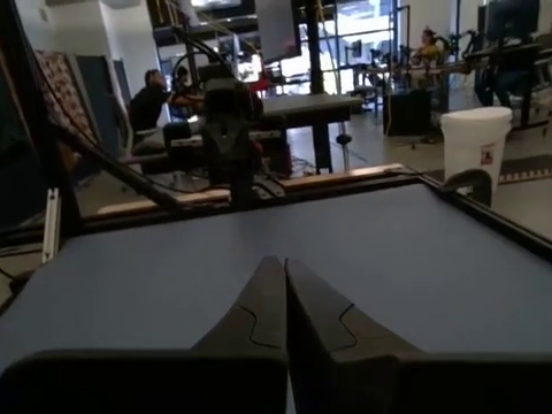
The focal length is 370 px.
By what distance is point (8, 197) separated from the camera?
2.947 meters

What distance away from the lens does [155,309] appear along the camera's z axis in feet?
1.531

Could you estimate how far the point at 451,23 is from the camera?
4946 mm

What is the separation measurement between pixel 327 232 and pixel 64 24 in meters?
5.601

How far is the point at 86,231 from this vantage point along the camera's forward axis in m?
0.748

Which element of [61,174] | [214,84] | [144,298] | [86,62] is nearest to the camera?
[144,298]

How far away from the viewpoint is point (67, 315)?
1.547 ft

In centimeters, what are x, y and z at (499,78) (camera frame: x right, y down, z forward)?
(249.2, -143.7, 437.3)

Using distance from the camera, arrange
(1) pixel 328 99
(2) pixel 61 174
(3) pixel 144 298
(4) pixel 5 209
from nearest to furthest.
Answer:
1. (3) pixel 144 298
2. (2) pixel 61 174
3. (1) pixel 328 99
4. (4) pixel 5 209

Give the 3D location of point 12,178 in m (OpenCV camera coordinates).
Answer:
(-2.257, -0.241, 3.016)

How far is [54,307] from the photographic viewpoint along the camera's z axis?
1.628 ft

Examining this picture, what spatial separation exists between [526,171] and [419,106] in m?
1.871

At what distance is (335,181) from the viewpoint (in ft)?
2.764

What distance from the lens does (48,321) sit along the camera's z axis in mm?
464

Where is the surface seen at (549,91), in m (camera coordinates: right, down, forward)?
(3.597, -1.530, 5.211)

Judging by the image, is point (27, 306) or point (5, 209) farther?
point (5, 209)

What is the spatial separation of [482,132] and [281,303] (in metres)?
3.073

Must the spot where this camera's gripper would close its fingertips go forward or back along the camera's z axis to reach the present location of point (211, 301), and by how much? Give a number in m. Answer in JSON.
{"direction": "forward", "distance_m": 0.362}

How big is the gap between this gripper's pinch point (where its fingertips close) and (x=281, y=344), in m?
0.049

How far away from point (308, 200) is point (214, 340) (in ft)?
2.388

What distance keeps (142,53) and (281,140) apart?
5207 mm

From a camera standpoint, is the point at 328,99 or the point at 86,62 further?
the point at 86,62

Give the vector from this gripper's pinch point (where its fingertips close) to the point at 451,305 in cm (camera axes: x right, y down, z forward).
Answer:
(18.9, 8.9, 31.3)

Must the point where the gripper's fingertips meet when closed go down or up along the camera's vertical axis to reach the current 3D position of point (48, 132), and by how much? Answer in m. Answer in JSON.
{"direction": "up", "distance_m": 0.158}

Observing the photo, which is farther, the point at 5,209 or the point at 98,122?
the point at 98,122

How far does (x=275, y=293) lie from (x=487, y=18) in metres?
5.151

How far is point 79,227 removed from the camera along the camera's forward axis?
74.3cm
